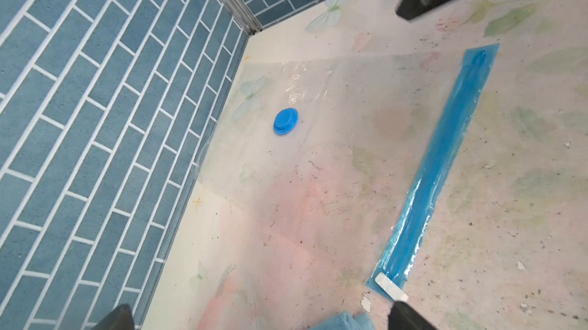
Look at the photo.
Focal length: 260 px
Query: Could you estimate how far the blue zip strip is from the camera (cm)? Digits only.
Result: 27.8
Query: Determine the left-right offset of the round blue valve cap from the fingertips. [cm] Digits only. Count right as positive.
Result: 4.9
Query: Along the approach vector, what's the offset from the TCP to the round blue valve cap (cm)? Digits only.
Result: 38.3
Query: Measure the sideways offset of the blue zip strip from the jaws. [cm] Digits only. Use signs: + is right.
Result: 15.1
